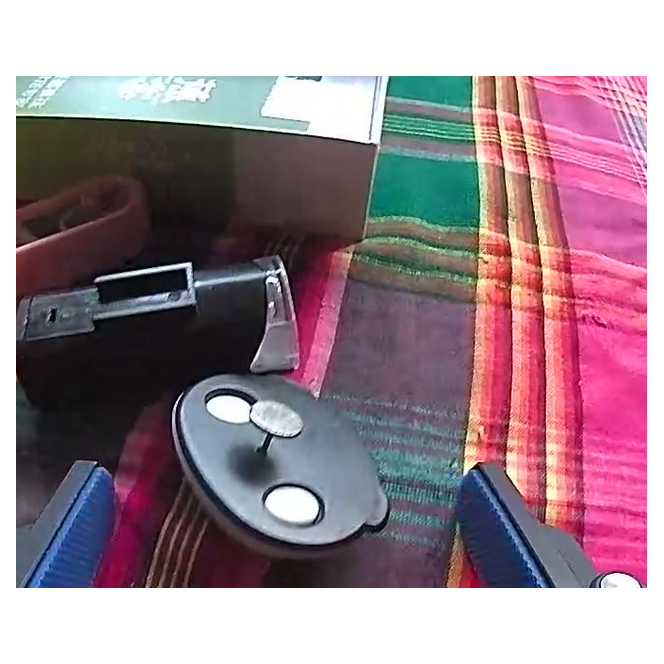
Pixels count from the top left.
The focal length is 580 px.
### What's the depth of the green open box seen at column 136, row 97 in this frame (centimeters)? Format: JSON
{"answer_cm": 20.9}

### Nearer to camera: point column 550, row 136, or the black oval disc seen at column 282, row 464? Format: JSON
{"answer": "black oval disc seen at column 282, row 464"}

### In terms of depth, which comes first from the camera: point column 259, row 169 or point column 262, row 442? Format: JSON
{"answer": "point column 262, row 442"}

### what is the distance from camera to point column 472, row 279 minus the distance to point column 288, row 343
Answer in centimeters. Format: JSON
{"answer_cm": 3.2}

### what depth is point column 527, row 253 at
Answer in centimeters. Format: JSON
{"answer_cm": 17.1}

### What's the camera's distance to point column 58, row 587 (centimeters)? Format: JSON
{"answer_cm": 7.8}

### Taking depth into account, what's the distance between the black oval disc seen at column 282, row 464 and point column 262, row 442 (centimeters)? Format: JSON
{"answer_cm": 0.6}

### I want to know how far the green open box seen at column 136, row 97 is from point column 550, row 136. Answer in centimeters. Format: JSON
{"answer_cm": 16.7}

